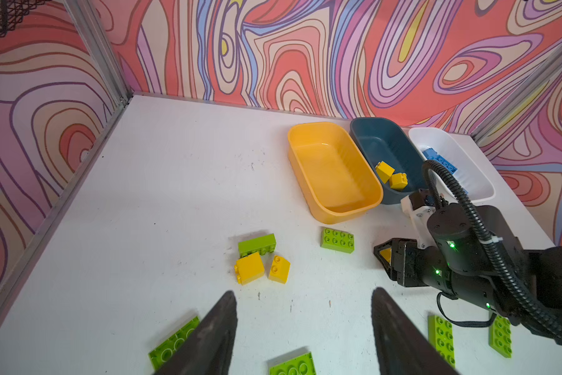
1. Where's the green brick seen at (336, 240) relative to the claw, left or right?
(1) right
(2) left
(1)
2. What's the forward offset of the green brick seen at (336, 240) from the fingertips along the tool axis?
(1) 16.1 centimeters
(2) 26.0 centimeters
(2)
3. Could you tell me how far to the left or right the yellow lego seen at (248, 267) is from the fingers?
(1) right by 8.3 centimeters
(2) left by 8.3 centimeters
(2)
4. what in-plane offset gets the end effector aligned with the green lego seen at (440, 327) in the wrist cam view
(1) right by 24.3 centimeters, up by 28.3 centimeters
(2) left by 24.3 centimeters, up by 28.3 centimeters
(3) left by 24.3 centimeters, down by 28.3 centimeters
(4) right by 24.3 centimeters, down by 28.3 centimeters
(4)
